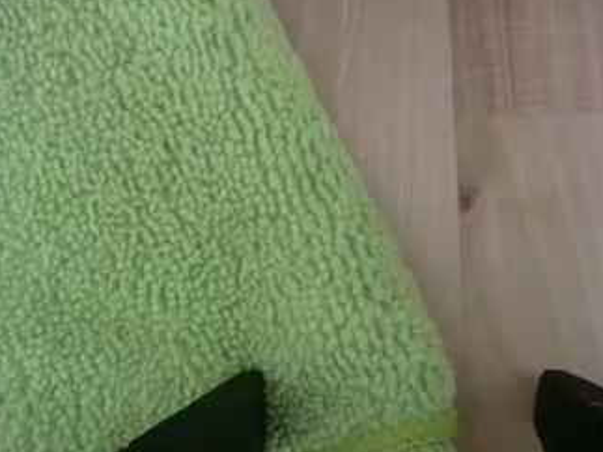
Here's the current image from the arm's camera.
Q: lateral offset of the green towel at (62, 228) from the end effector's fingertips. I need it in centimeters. left: 6.2
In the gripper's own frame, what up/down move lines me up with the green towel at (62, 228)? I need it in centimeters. up: 3.0
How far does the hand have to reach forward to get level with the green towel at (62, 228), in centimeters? 1.3
